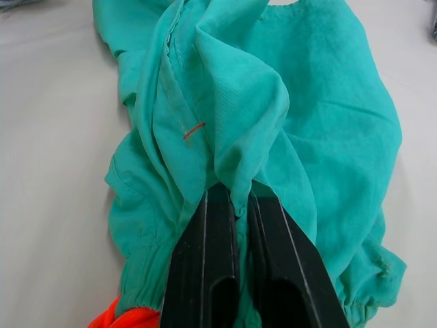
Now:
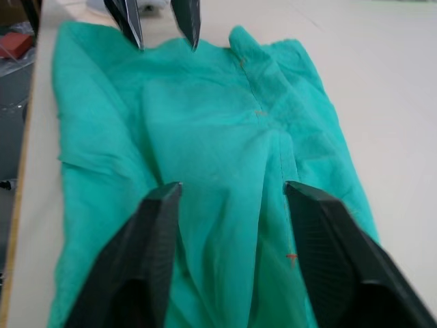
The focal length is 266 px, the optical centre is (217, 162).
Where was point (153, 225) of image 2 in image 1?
on the gripper
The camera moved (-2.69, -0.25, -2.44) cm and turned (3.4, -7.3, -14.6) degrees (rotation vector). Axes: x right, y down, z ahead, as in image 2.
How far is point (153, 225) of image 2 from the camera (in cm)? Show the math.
Same point in image 1: it moves with the camera, so can't triangulate
Depth ~ 6.8 cm
